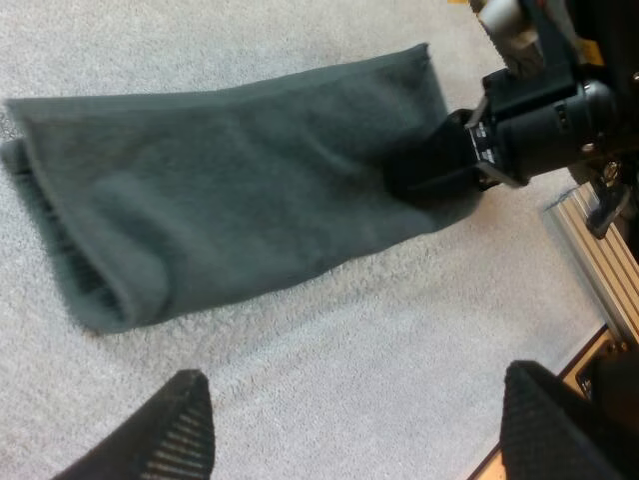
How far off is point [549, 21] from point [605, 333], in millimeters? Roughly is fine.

345 millimeters

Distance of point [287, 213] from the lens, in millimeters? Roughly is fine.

407 millimeters

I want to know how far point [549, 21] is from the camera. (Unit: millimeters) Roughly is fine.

325 millimeters

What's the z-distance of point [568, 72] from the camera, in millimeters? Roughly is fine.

321 millimeters

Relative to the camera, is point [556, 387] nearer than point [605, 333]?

yes

